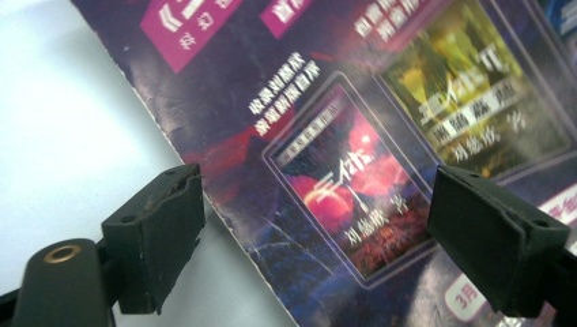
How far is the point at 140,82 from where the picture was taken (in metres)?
0.108

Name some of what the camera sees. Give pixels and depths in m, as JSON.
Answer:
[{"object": "cover", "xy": [340, 169], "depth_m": 0.101}]

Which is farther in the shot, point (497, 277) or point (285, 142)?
point (285, 142)

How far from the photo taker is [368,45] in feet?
0.328

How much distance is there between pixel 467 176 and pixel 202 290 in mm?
88

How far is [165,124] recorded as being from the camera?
0.106m

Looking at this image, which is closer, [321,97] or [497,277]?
[497,277]

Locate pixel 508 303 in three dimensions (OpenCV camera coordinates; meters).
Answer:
(0.048, 0.031, 0.064)

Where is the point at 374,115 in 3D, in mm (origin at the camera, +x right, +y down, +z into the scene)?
(30, -17, 101)

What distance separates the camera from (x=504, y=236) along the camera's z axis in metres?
0.065

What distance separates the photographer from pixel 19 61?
12.6 cm

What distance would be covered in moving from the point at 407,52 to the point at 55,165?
0.131 m

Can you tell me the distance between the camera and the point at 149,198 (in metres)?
0.067

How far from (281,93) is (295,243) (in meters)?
0.052

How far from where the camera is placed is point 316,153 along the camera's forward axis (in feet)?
0.334

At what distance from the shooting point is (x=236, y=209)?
0.102 meters

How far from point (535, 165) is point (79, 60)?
0.185 metres
